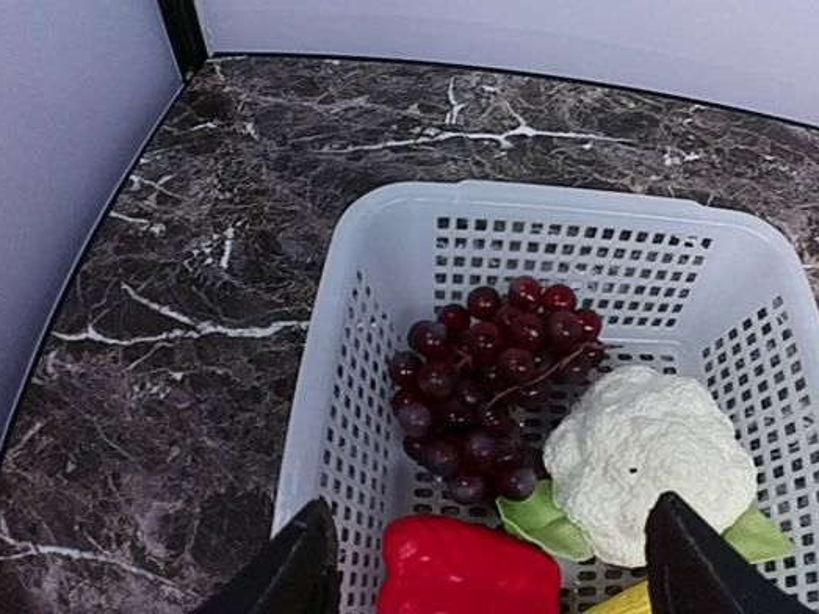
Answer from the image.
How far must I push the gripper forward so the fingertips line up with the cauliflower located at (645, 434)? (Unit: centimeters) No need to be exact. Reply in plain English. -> The axial distance from the jaws to the cauliflower located at (645, 434) is 12cm.
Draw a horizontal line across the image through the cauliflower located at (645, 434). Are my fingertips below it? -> Yes.
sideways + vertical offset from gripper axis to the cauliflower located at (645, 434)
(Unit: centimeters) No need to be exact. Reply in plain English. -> To center the cauliflower located at (645, 434) on the tool axis, the gripper moves 8cm to the right and 10cm down.
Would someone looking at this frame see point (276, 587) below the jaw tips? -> Yes.
